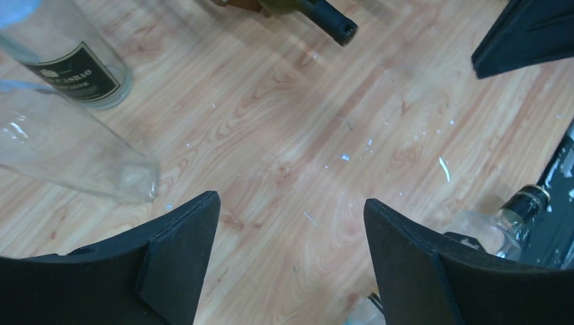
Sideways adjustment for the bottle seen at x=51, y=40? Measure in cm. 22.8cm to the left
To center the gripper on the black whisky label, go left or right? Left
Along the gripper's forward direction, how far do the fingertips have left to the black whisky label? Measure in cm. 18.9cm
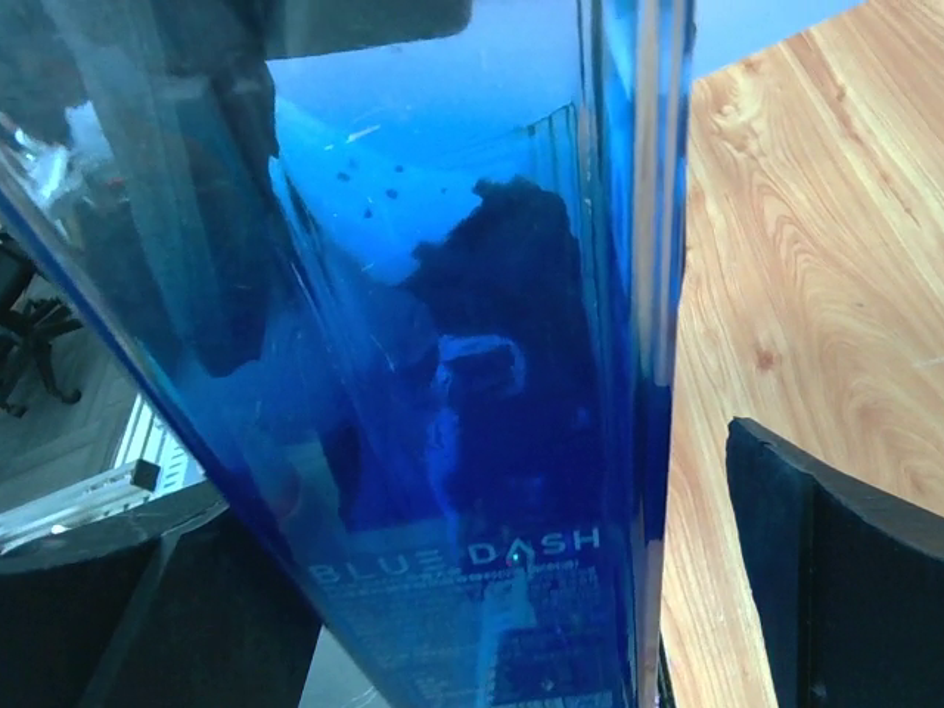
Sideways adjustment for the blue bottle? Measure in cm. 1.5cm to the left
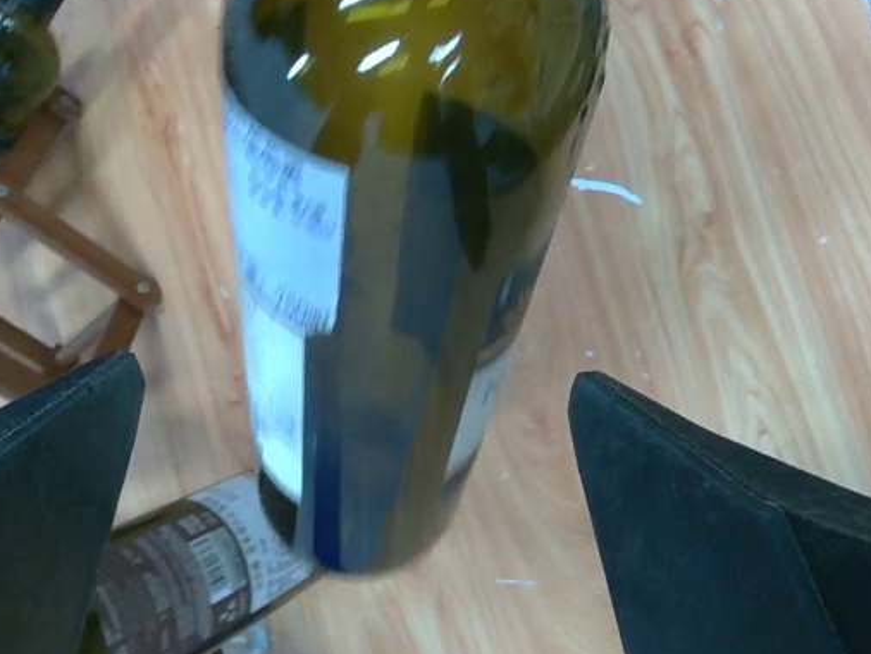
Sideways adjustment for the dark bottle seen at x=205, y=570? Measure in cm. 6.9cm to the left
